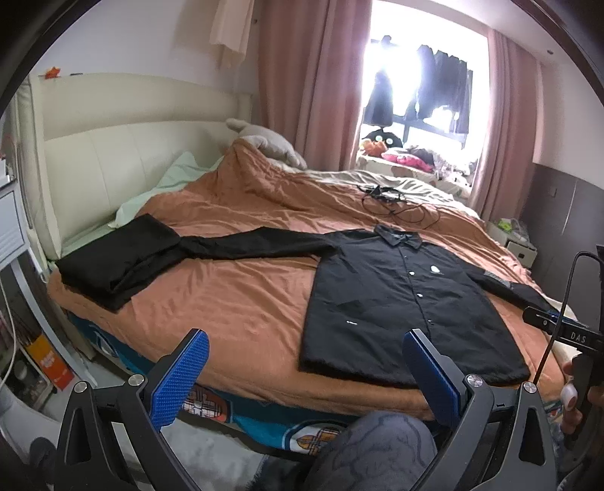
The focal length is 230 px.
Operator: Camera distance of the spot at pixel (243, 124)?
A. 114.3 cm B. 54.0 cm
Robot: A
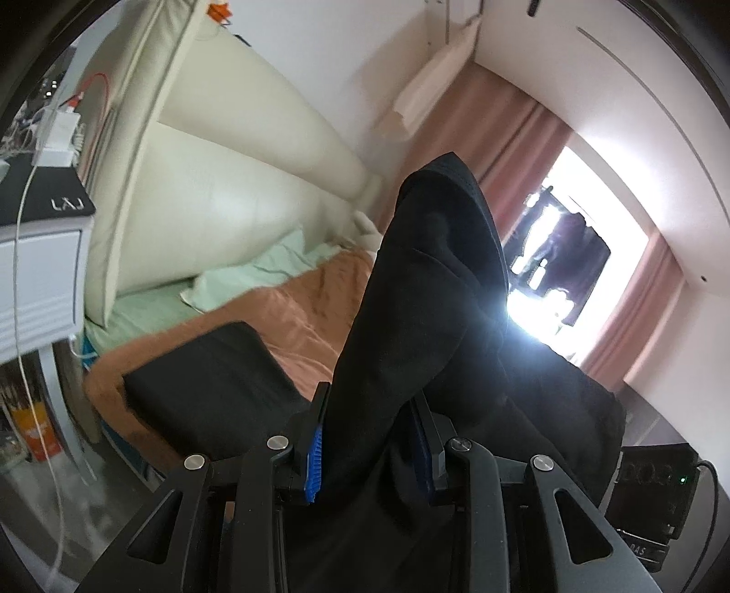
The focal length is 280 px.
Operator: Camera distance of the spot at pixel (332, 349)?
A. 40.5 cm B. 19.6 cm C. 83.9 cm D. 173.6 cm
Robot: C
